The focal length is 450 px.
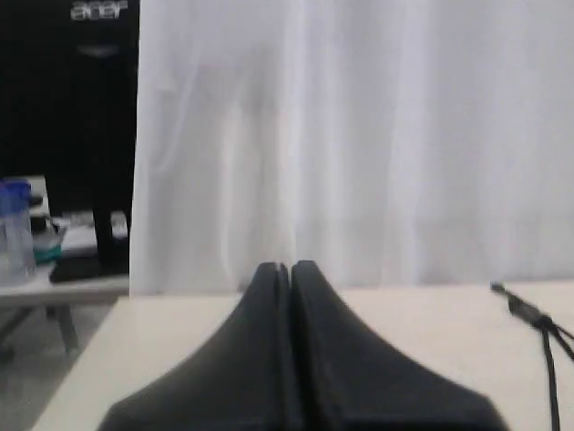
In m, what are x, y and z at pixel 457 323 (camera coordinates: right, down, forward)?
(0.232, 0.147, 0.622)

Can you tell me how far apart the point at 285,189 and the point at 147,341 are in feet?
0.924

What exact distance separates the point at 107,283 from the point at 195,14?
0.469 m

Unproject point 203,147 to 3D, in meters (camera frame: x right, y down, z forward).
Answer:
(-0.123, -0.101, 0.658)

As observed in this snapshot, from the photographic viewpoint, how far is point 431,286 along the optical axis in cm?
73.6

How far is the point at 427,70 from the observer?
25.46 inches

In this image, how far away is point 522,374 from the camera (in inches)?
20.06

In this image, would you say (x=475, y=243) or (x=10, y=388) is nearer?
(x=475, y=243)

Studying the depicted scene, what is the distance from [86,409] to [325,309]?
471 mm

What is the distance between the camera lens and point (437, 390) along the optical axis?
59 millimetres

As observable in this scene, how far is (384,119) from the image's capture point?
0.664 metres

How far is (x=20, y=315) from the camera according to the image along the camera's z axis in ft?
4.125

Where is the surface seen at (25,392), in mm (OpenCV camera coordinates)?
(-963, 648, 1693)

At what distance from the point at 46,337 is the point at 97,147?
5.409ft

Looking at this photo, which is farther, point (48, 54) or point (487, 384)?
point (48, 54)

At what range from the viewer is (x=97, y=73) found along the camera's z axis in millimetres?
726

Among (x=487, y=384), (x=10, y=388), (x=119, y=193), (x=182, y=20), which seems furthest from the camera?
(x=10, y=388)

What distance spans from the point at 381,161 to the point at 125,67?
438 mm

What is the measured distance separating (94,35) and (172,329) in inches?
18.75

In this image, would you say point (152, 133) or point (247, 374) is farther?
point (152, 133)

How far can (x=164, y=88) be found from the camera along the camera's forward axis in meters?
0.632

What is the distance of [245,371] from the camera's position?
0.068 metres

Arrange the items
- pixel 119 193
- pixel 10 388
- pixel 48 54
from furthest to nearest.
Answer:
pixel 10 388 → pixel 119 193 → pixel 48 54
